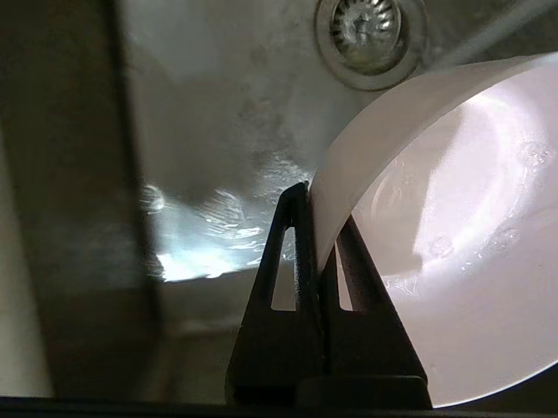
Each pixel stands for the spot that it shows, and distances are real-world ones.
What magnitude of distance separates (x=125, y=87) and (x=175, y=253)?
159 millimetres

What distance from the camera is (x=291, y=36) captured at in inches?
14.66

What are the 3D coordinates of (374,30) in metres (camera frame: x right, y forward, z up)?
(0.097, 0.390, 0.183)

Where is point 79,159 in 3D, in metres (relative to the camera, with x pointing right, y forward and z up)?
(-0.116, 0.216, 0.028)

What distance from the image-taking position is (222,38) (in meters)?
0.358

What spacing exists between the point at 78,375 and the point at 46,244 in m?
0.065

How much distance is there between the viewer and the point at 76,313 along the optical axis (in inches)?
7.10

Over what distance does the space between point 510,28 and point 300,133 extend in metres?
0.254

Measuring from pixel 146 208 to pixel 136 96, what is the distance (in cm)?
10.3

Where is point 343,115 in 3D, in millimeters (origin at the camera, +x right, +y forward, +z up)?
(66, 387, 95)

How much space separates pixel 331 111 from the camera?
15.14 inches

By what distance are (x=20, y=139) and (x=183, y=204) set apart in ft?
0.711

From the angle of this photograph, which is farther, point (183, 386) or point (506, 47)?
point (506, 47)

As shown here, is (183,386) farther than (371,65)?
No

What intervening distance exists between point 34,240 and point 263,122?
259mm

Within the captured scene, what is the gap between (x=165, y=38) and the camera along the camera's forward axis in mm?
346

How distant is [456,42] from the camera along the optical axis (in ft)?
1.312

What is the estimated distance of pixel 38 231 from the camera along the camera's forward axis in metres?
0.150

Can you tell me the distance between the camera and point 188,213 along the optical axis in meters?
0.363

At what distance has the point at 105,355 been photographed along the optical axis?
0.712ft
